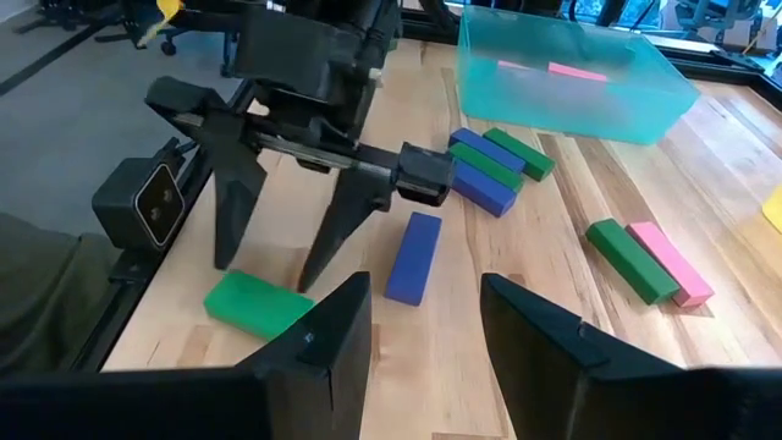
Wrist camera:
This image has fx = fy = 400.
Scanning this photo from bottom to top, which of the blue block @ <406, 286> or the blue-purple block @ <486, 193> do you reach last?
the blue-purple block
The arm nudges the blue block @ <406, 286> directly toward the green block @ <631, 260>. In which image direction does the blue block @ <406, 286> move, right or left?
right
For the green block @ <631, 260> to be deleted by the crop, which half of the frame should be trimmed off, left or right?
right
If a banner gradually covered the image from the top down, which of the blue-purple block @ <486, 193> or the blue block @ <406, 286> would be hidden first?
the blue-purple block
